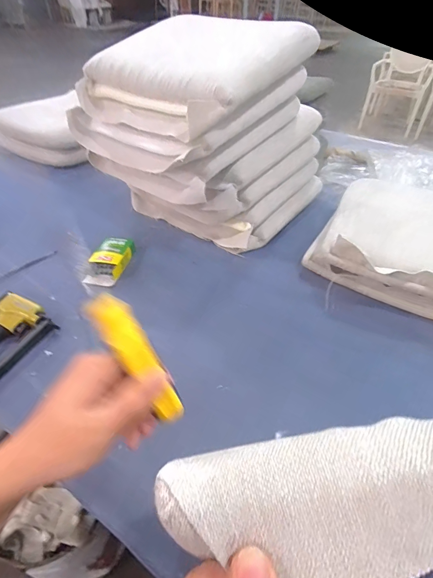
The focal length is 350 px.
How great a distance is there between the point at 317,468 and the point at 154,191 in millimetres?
837

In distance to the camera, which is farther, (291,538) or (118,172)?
(118,172)

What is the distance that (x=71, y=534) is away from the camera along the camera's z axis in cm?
81.6

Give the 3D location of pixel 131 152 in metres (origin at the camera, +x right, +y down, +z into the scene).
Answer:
(-0.208, -0.332, 0.857)

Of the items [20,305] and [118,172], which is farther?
[118,172]

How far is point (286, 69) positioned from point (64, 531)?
1164 mm

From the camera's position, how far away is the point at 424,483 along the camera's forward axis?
0.146 metres

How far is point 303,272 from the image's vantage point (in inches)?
34.52

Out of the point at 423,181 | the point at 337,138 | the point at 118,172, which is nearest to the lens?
the point at 118,172

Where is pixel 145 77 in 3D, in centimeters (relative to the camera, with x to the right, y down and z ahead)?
(-15.7, -46.7, 77.5)

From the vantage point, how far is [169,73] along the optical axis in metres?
0.736

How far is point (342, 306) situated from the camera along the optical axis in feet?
2.542

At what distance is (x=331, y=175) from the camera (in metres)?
1.641

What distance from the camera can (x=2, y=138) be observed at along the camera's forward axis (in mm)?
1429

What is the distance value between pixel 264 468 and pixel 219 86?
691mm

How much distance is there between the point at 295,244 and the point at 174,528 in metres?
0.874

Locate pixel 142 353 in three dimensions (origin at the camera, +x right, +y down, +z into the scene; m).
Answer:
(-0.057, 0.050, 0.273)

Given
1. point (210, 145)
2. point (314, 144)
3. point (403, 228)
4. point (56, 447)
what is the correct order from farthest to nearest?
1. point (314, 144)
2. point (403, 228)
3. point (210, 145)
4. point (56, 447)

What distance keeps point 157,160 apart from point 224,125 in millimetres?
184

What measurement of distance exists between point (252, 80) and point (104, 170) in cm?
47.0

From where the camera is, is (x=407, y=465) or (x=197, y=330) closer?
(x=407, y=465)

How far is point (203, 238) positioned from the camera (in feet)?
3.184

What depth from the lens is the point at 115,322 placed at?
0.264m
